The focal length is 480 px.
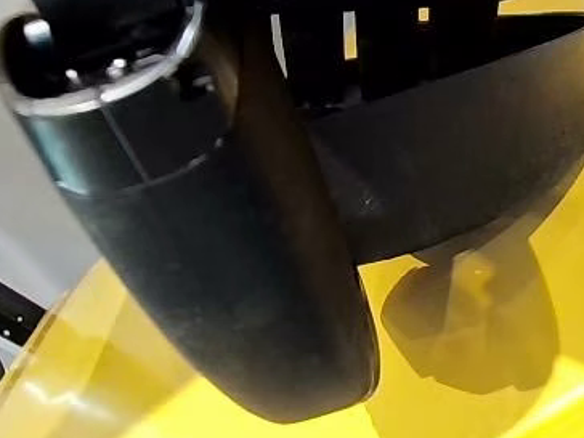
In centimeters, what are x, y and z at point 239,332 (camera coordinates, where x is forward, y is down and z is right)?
(6.7, 1.5, -0.7)

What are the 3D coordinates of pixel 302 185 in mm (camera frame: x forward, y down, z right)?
(62, -4, 1)

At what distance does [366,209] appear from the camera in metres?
0.07

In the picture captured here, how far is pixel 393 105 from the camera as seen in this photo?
0.230ft

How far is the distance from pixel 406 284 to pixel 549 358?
0.153ft

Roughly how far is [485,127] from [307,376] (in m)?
0.05

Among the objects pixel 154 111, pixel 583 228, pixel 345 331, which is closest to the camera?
pixel 154 111

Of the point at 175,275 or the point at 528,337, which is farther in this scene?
the point at 528,337

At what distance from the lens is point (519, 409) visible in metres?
0.08

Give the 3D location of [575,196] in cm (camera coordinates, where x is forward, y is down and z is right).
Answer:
(10.1, -0.5, 6.2)

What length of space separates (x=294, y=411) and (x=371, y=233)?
30 mm

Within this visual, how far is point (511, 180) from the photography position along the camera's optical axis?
3.18 inches

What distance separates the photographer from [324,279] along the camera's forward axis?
6.7cm

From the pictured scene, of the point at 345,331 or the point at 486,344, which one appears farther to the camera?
the point at 486,344

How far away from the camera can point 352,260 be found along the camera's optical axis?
0.241 ft

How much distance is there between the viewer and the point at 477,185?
0.08 metres

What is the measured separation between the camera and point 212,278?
0.205ft

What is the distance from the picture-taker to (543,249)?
10.0 centimetres

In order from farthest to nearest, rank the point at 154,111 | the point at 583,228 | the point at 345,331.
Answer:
the point at 583,228 > the point at 345,331 > the point at 154,111

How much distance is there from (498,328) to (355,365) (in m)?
0.04

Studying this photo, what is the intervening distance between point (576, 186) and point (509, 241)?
0.75 inches

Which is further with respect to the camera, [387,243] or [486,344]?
[486,344]

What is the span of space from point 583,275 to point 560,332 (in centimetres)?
1.2
